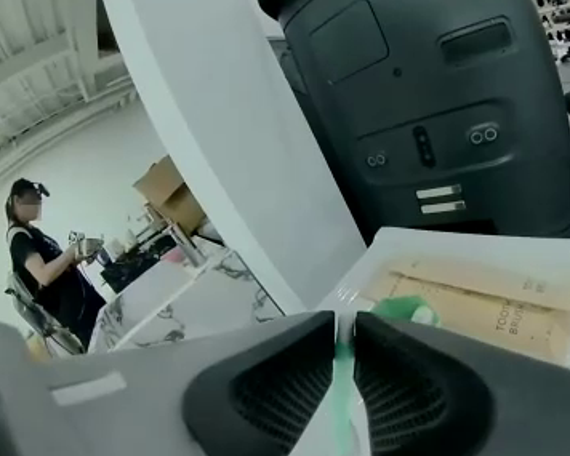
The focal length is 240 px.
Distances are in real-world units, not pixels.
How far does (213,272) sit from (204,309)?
0.087m

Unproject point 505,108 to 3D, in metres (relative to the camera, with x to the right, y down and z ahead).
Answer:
(0.354, -0.197, 0.261)

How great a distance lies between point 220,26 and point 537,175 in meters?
0.667

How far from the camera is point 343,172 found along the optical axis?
1.953 feet

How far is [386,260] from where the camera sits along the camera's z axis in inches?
10.90

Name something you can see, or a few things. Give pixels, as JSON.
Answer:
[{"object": "flat cardboard pack", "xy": [503, 303]}, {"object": "green toothbrush", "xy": [343, 386]}]

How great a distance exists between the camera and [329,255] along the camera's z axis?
0.556m

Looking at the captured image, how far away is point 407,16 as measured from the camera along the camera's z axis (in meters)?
0.278

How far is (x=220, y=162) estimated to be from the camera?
0.412m

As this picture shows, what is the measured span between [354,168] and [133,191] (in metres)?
4.043

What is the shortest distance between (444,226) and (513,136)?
0.247 metres

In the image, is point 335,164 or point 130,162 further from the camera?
point 130,162

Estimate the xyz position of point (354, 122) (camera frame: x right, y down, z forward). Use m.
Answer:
(0.145, -0.231, 0.481)

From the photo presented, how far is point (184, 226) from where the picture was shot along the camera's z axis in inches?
61.59

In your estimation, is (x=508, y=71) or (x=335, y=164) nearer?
(x=508, y=71)

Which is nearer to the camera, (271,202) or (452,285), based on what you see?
(452,285)

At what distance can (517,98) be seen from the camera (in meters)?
0.240

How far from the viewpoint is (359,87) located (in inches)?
16.55
